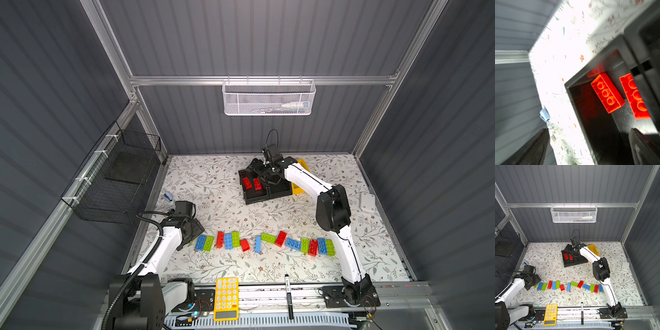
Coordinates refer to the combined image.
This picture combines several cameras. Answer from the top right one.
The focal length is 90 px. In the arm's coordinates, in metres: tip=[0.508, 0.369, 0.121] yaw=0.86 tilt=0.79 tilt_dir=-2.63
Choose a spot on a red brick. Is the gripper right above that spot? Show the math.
Red brick: at (607, 92)
Spot straight below the gripper: (629, 101)
Error right in the image ~ -0.032 m
Error up in the image ~ 0.014 m
Image right, in the arm's axes = (cos(yaw), sin(yaw)) = (cos(0.86), sin(0.86)) = (0.652, 0.758)
Image up, in the arm's axes = (-sin(yaw), cos(yaw)) = (-0.758, 0.652)
Move = error right * image right + error up * image up = -0.032 * (0.652, 0.758) + 0.014 * (-0.758, 0.652) = (-0.031, -0.015) m
New position = tip + move = (0.508, 0.369) + (-0.031, -0.015) = (0.477, 0.354) m
Length of the move = sqrt((-0.031)**2 + (-0.015)**2) = 0.034 m
Lined up (within 0.02 m)? 0.034 >= 0.02, so no
